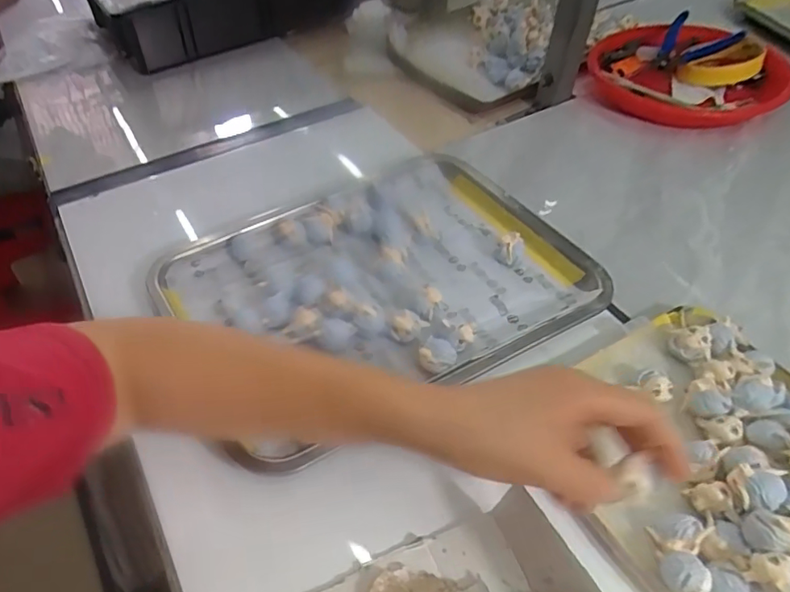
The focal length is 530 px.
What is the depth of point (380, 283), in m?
0.456
